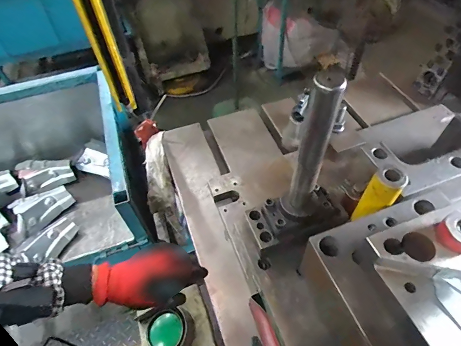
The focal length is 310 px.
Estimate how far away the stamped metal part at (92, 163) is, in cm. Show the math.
Edge pixels: (74, 162), (109, 172)
Real span ≈ 15.6 cm
Span in the image = √((109 − 74)² + (172 − 162)²) = 36 px
Depth = focal length × real span ÷ span in the image = 310 × 15.6 ÷ 36 = 134.3 cm
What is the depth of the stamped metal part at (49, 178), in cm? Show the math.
Edge pixels: (20, 189), (75, 174)
Real span ≈ 23.8 cm
Span in the image = √((75 − 20)² + (189 − 174)²) = 57 px
Depth = focal length × real span ÷ span in the image = 310 × 23.8 ÷ 57 = 129.4 cm
